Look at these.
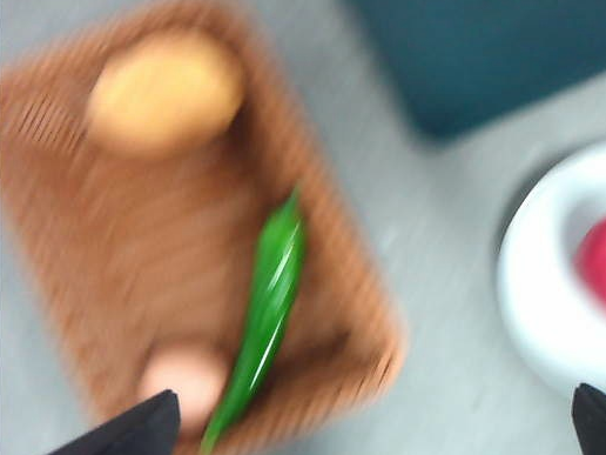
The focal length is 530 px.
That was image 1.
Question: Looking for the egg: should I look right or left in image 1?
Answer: left

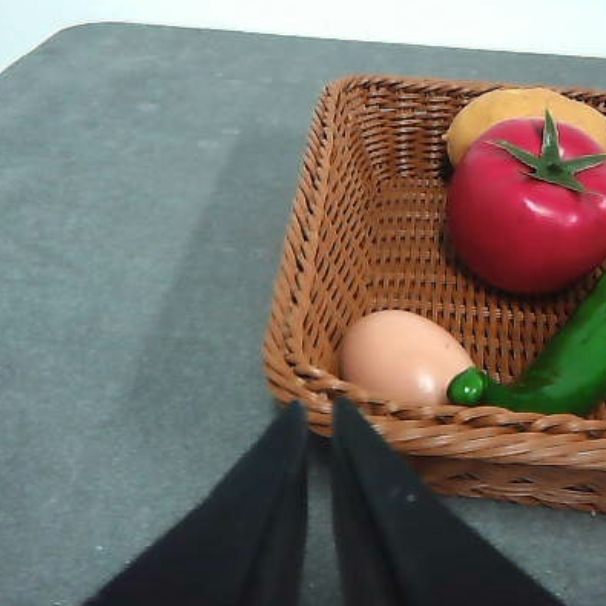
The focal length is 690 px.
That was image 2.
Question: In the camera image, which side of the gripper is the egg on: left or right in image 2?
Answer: right

